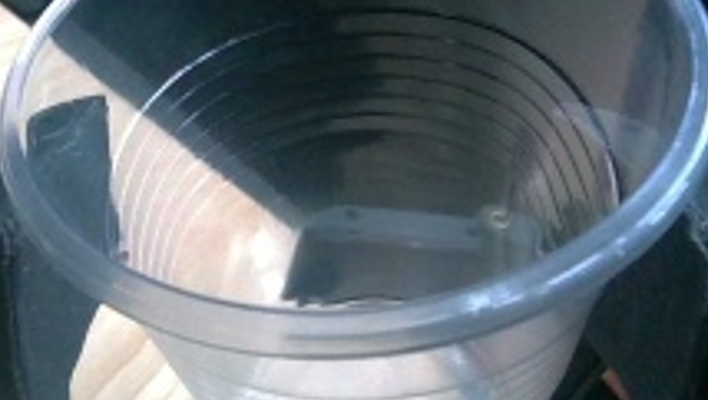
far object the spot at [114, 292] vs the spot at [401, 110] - the spot at [401, 110]
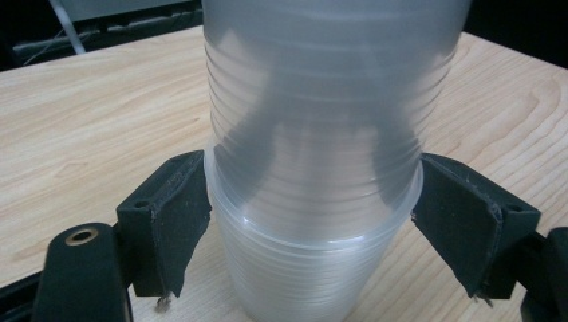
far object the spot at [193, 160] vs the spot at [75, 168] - the spot at [75, 168]
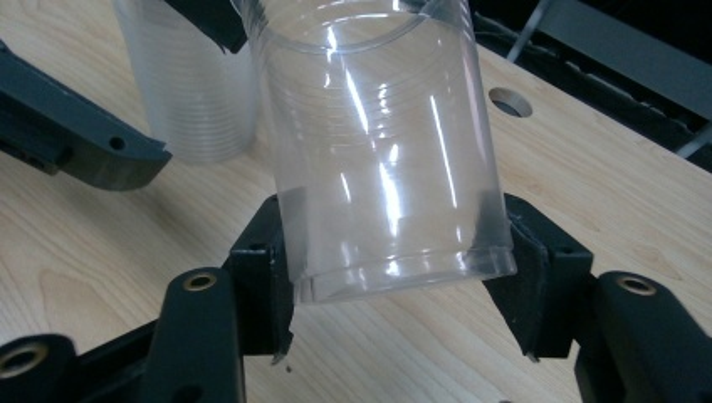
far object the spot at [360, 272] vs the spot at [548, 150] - the spot at [548, 150]
